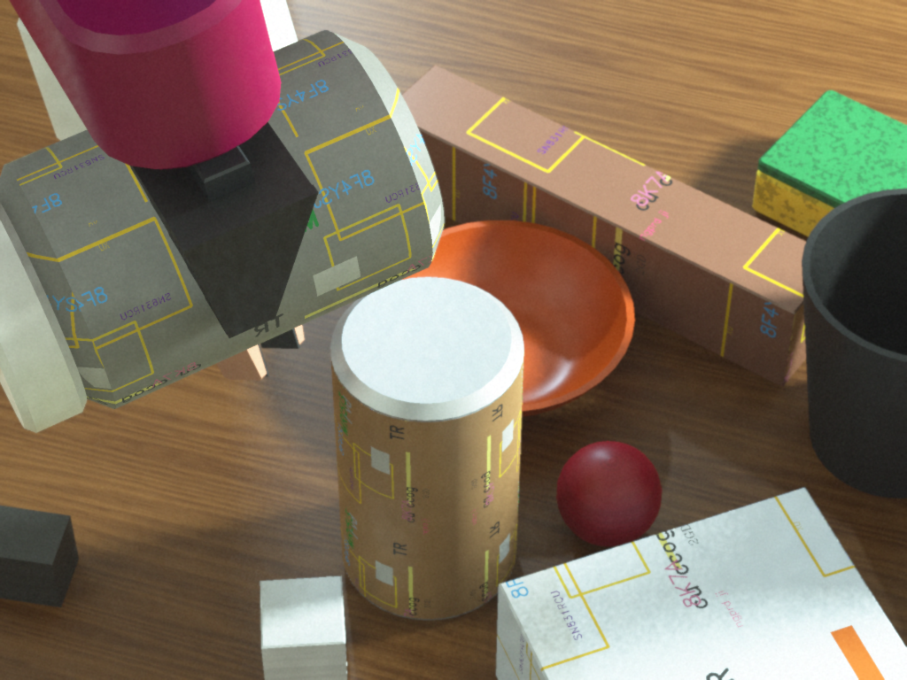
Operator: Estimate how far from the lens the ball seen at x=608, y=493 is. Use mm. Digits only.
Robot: 839
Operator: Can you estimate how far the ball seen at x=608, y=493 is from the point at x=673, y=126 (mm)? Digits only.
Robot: 246
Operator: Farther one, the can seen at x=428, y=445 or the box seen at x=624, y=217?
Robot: box
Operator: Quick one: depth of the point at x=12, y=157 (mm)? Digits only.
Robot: 1012
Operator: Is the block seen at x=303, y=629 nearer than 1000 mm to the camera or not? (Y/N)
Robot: Y
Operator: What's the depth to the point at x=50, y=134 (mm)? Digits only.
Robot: 1022
